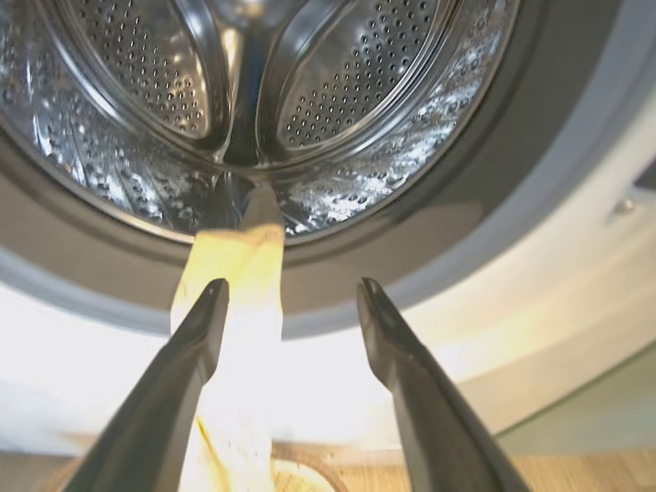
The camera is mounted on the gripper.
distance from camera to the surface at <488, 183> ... 18 cm
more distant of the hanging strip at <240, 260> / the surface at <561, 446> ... The surface at <561, 446>
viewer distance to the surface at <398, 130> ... 44 cm
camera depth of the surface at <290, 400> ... 27 cm
